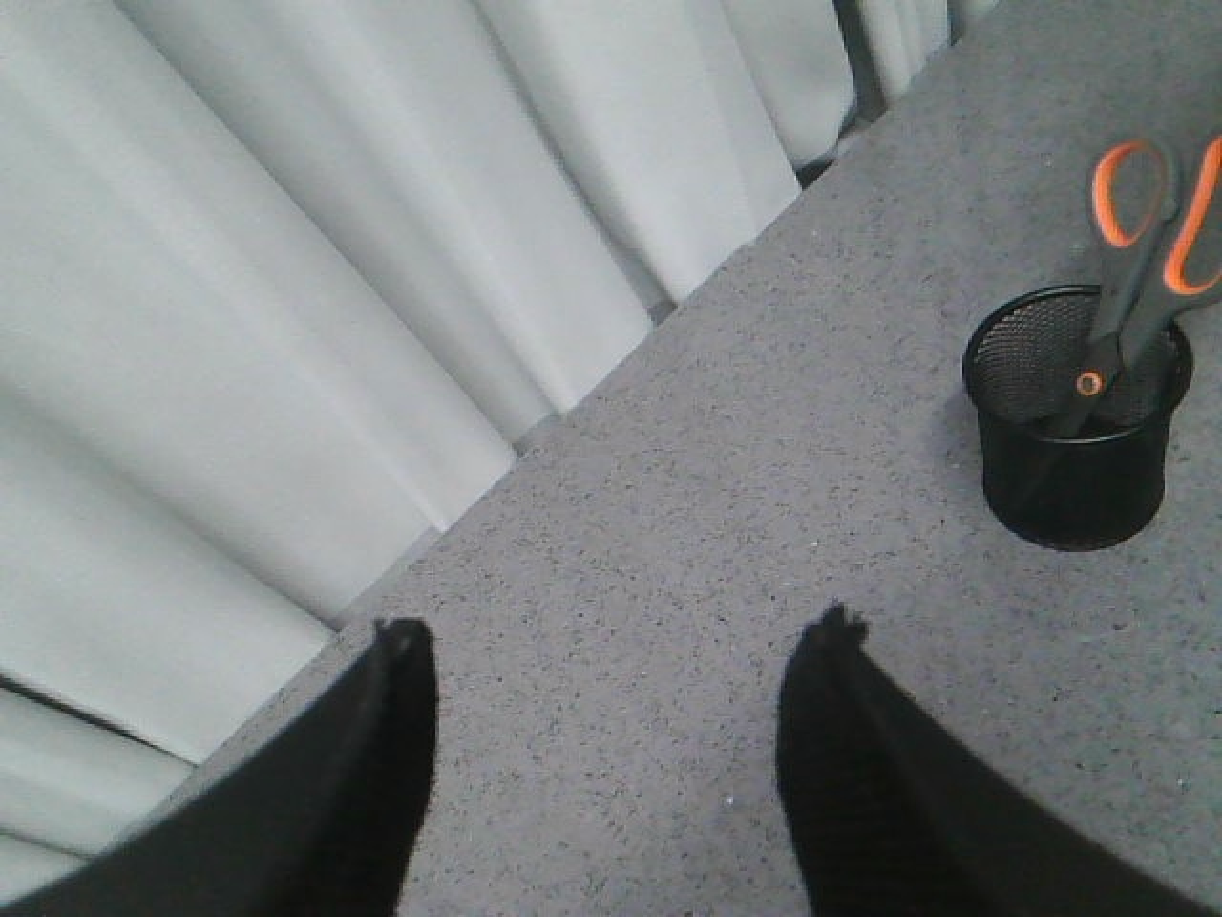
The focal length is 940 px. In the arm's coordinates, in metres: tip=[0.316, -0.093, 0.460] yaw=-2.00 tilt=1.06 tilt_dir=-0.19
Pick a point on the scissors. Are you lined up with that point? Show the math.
Scissors: pixel (1148, 291)
Where the gripper would land if it went straight down: below the image
Offset right in the image ≈ 0.148 m
Offset up in the image ≈ 0.244 m
Image right, in the arm's axes = (cos(yaw), sin(yaw)) = (cos(-2.00), sin(-2.00)) = (-0.416, -0.909)
Image up, in the arm's axes = (-sin(yaw), cos(yaw)) = (0.909, -0.416)
Move = offset right × image right + offset up × image up = 0.148 × (-0.416, -0.909) + 0.244 × (0.909, -0.416) = (0.160, -0.236) m
Target = tip + move = (0.316, -0.093) + (0.160, -0.236) = (0.476, -0.329) m
Distance to move = √(0.160² + (-0.236)²) = 0.285 m
Lined up (within 0.02 m)? 0.285 ≥ 0.02, so no
